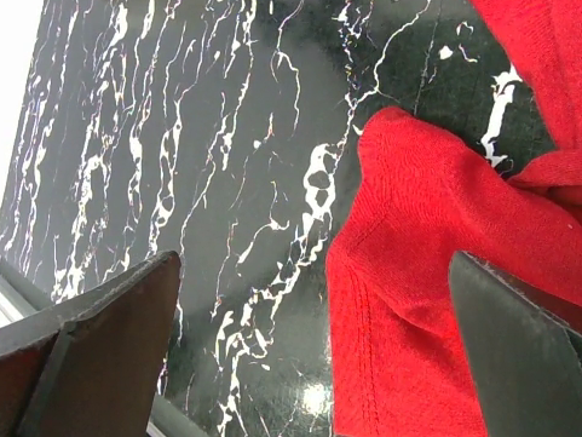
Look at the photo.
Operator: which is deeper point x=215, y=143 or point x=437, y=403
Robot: Point x=215, y=143 sits farther back.
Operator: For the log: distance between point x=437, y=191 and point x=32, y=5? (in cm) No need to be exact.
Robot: I'd say 67 centimetres.
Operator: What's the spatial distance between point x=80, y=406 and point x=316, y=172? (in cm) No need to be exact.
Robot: ~20 centimetres
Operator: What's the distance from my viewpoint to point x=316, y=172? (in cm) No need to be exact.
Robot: I'd say 28 centimetres.
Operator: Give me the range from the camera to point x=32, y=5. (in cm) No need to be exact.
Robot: Its depth is about 65 centimetres.
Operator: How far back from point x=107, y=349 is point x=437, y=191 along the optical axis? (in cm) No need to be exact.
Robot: It's 9 centimetres farther away.
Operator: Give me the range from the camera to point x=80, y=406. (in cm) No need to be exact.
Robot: Approximately 9 centimetres.
